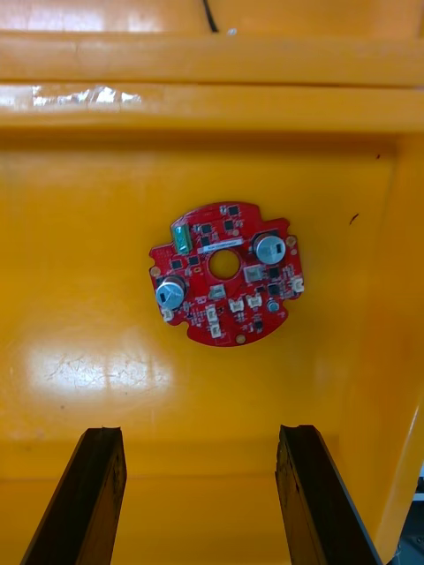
How wide is the circuit board located at (269, 267), so I know how far to open the claw?
[A] 0.089 m
[B] 0.059 m
[A] 0.089 m
What's the z-distance of the circuit board located at (269, 267) from the camera?
[A] 0.211 m
[B] 0.355 m
[A] 0.211 m
